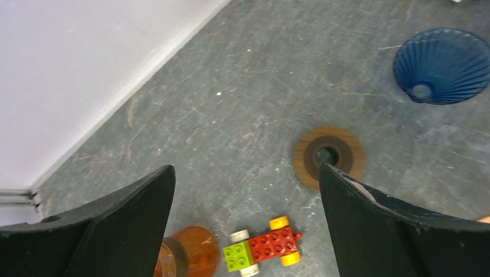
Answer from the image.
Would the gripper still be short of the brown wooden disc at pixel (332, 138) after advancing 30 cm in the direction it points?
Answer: nope
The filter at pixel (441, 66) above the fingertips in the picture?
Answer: yep
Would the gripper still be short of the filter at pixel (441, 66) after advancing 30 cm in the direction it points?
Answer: nope
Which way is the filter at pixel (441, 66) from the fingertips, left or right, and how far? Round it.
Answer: right 25 cm
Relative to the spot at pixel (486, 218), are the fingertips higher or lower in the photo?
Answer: higher
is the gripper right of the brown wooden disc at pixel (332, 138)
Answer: nope
